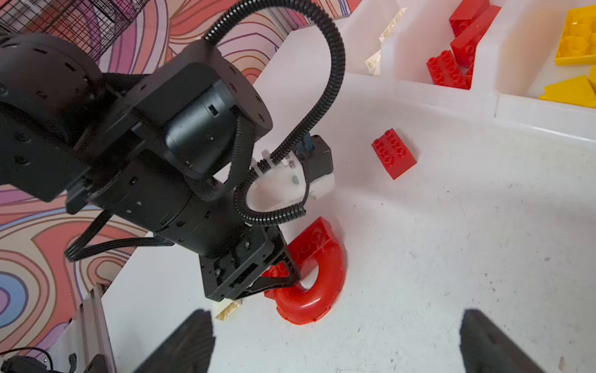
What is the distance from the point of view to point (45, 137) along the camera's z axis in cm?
18.1

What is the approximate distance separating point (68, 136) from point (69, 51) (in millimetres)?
52

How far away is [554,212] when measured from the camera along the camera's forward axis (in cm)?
22.2

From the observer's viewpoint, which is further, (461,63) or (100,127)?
(461,63)

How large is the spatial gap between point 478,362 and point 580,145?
0.215 meters

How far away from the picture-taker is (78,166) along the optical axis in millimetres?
190

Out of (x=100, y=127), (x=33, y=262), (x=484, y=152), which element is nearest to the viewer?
(x=100, y=127)

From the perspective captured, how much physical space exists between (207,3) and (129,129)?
66.8cm

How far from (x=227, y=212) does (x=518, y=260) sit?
234 millimetres

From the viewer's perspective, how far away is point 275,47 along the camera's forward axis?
0.847 metres

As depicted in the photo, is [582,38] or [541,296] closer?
[541,296]

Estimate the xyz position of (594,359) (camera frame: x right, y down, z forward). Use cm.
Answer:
(18.2, 9.8, 17.7)

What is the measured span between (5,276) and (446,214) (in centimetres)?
77.3

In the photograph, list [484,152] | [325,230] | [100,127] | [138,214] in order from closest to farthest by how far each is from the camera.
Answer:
[100,127] → [138,214] → [484,152] → [325,230]

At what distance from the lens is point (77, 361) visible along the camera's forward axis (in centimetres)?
60.3

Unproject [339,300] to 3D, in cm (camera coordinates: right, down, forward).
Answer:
(4.4, 10.5, 31.8)

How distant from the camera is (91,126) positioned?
0.194 m

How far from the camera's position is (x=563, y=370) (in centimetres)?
18.5

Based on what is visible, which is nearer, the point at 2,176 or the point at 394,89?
the point at 2,176

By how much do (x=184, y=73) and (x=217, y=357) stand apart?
331mm

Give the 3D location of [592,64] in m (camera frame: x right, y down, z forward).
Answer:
(0.264, -0.101, 0.235)

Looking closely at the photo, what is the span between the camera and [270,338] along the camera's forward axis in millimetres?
352

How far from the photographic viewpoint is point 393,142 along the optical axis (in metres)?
0.339
